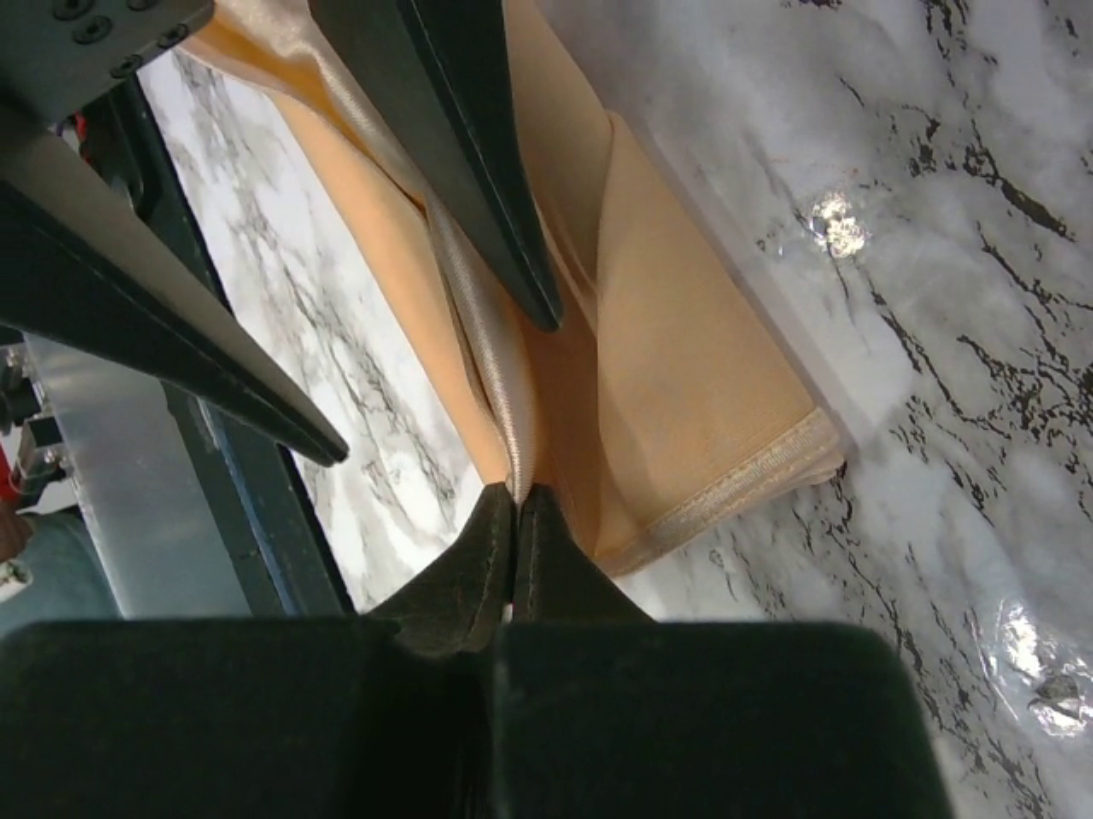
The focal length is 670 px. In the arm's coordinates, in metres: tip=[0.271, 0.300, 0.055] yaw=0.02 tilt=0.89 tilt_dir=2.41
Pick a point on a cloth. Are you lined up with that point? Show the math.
Cloth: at (661, 410)
Where the gripper would land if lowered straight down: (560, 484)
Error right in the image ≈ 0.023 m
Error up in the image ≈ 0.022 m
Image right, in the arm's axes = (cos(yaw), sin(yaw)) = (cos(0.02), sin(0.02)) = (1.000, 0.020)
Image up, in the arm's axes = (-sin(yaw), cos(yaw)) = (-0.020, 1.000)
Move = error right * image right + error up * image up = 0.023 * (1.000, 0.020) + 0.022 * (-0.020, 1.000) = (0.023, 0.022) m
Target = tip + move = (0.271, 0.300) + (0.023, 0.022) = (0.294, 0.322) m
Length of the move = sqrt(0.023^2 + 0.022^2) = 0.032 m
Lined up (within 0.02 m)? 0.032 >= 0.02, so no
